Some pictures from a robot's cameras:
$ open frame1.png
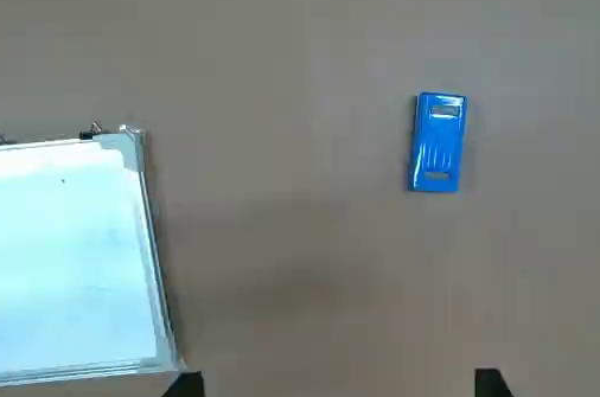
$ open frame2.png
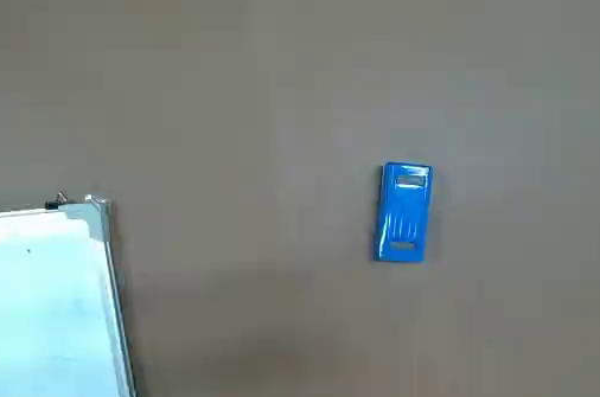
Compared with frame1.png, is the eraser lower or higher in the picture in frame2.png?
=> Lower.
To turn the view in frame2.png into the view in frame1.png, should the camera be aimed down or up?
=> Down.
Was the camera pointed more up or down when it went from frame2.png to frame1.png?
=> Down.
